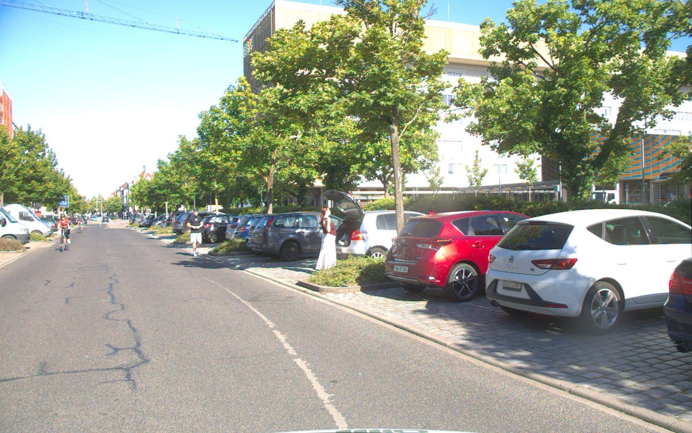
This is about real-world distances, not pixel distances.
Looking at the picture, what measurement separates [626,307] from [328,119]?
705 centimetres

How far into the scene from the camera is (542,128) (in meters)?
20.8

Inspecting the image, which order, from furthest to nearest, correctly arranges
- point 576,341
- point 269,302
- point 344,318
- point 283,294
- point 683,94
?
point 683,94, point 283,294, point 269,302, point 344,318, point 576,341

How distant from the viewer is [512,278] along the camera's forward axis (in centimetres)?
765

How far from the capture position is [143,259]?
71.9 feet

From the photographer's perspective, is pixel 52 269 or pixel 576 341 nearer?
pixel 576 341

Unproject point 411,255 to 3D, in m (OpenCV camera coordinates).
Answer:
(1.04, 0.70, 10.15)

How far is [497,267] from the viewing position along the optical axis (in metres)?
8.01

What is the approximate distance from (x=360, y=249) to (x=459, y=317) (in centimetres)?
605

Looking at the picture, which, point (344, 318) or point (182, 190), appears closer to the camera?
point (344, 318)

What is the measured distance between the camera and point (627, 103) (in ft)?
60.1

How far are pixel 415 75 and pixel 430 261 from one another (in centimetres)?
480

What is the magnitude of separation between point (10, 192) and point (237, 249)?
2402 cm

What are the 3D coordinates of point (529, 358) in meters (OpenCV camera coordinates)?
(1.94, 1.51, 6.34)

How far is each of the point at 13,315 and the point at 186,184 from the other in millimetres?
38764

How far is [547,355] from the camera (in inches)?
256

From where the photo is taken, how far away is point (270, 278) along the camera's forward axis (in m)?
14.7

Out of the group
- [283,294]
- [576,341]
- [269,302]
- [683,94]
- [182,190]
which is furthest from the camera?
[182,190]

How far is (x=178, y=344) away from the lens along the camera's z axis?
7.15 m

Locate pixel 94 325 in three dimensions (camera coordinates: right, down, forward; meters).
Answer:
(-3.80, 1.58, 8.60)

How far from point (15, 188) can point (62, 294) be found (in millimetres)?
31587

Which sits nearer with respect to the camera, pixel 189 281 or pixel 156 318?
pixel 156 318

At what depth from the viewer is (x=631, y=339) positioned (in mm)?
6923
